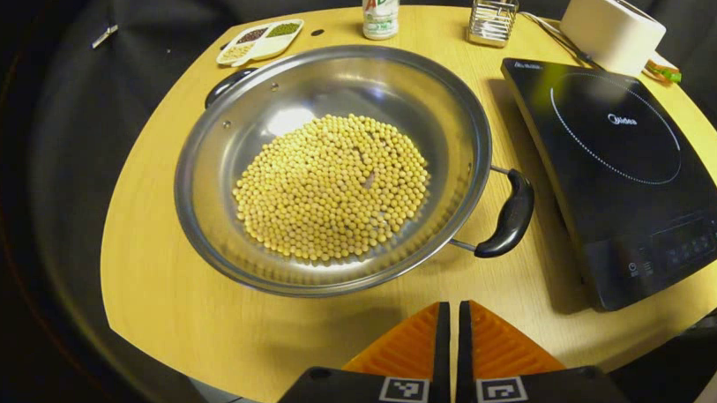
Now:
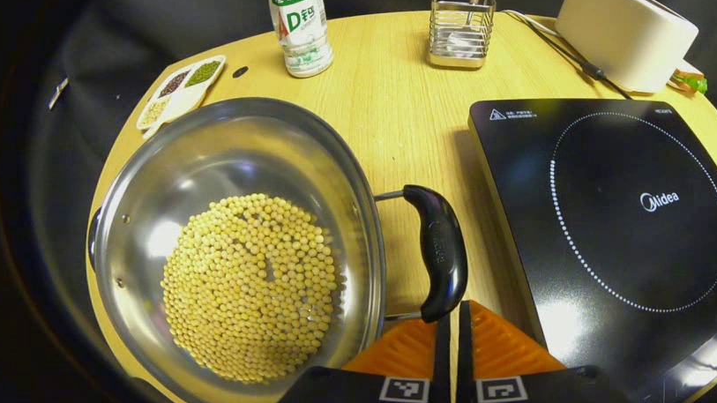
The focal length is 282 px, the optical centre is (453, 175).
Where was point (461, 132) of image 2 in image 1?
[493, 80]
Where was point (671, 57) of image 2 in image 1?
[644, 50]
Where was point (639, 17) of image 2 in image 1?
[619, 19]
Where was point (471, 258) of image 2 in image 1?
[502, 143]
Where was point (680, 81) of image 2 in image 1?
[656, 72]
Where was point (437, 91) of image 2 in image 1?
[475, 58]
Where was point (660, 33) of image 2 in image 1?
[635, 31]
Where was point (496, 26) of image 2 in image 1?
[516, 22]
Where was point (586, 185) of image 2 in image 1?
[571, 102]
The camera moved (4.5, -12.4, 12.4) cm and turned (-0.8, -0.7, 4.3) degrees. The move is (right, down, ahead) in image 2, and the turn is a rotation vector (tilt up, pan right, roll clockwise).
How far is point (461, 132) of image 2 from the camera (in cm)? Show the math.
Same point in image 1: (493, 80)
Lens distortion: too large to triangulate
Depth by eye: about 27.7 cm
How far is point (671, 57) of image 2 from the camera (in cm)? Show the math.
Same point in image 1: (644, 50)
Lens distortion: too large to triangulate
Depth by eye: about 27.2 cm
